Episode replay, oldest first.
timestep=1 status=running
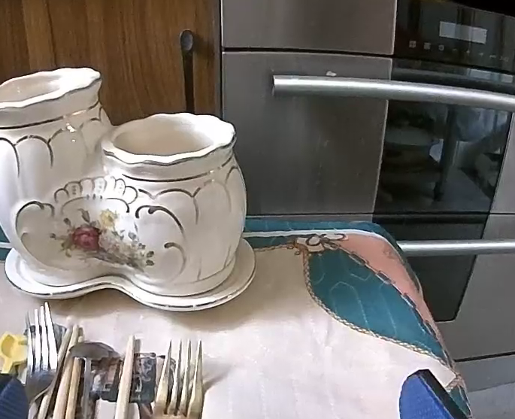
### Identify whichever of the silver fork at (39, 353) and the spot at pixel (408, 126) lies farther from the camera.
spot at pixel (408, 126)

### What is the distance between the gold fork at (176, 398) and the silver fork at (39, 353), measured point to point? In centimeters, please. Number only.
9.7

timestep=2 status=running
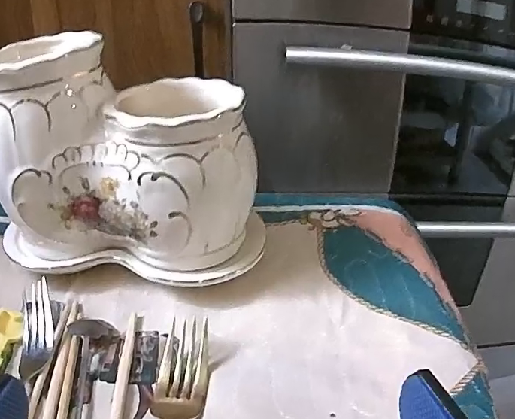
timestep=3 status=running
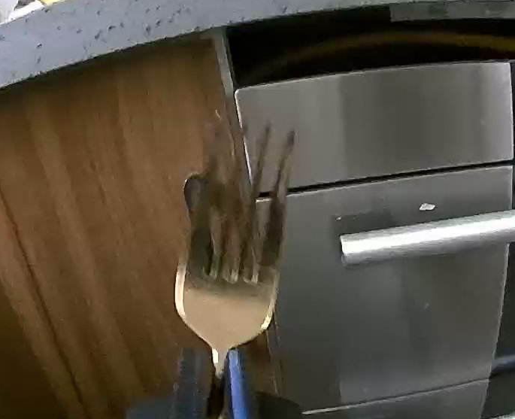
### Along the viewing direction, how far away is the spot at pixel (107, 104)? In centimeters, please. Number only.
29.7

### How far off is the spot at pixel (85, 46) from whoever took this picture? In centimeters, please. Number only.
25.6

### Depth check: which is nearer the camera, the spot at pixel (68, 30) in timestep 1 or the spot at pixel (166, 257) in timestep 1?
spot at pixel (166, 257) in timestep 1

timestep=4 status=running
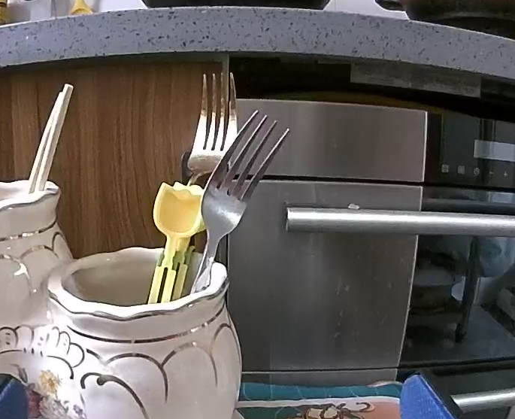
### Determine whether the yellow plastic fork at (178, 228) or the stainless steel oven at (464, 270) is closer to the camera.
yellow plastic fork

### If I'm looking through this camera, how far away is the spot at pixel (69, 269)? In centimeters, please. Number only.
20.3

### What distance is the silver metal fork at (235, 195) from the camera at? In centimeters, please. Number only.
22.4

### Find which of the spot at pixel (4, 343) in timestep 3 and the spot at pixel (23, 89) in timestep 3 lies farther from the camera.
spot at pixel (4, 343) in timestep 3

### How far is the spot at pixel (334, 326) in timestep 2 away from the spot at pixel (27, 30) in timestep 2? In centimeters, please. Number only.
44.5

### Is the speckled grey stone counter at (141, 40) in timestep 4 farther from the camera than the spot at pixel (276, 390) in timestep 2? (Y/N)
Y

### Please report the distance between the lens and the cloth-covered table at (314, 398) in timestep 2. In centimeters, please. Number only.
21.9

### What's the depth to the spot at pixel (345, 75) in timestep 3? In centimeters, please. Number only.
29.4

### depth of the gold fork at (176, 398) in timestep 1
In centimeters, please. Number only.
24.1

